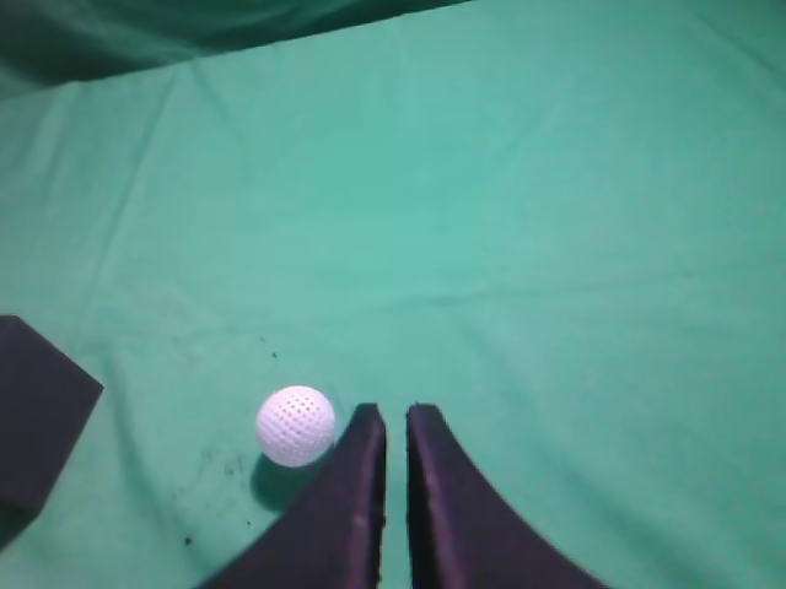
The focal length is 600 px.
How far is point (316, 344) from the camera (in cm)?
36.1
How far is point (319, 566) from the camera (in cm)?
6.6
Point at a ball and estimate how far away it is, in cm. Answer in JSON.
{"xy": [296, 425], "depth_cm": 29.0}
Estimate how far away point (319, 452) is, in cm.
29.8
